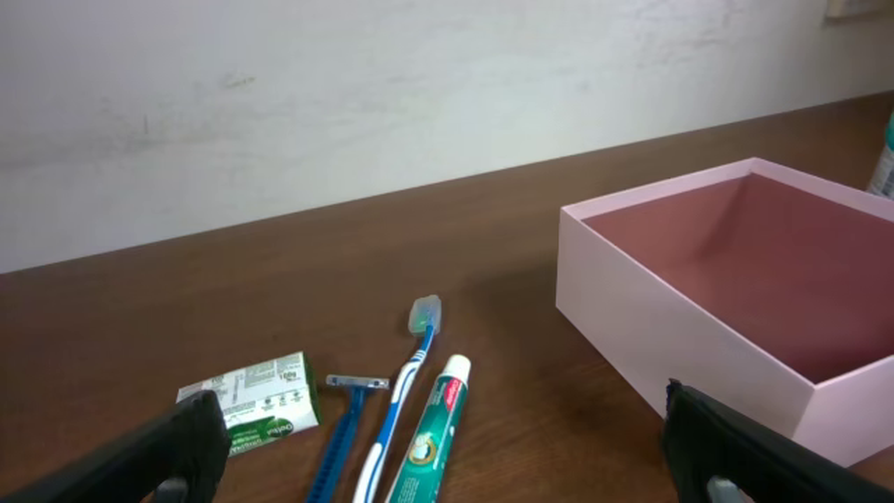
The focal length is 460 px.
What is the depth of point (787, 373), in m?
0.19
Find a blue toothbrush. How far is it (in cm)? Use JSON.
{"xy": [426, 306], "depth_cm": 37.9}
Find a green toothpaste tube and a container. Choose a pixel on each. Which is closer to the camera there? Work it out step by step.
Green toothpaste tube: pixel (416, 482), depth ≈ 24.4 cm
Container: pixel (724, 287), depth ≈ 38.4 cm
Compare the depths: 24.4 < 38.4
Closer: green toothpaste tube
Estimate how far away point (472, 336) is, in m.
0.36
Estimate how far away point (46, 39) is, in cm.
44.6
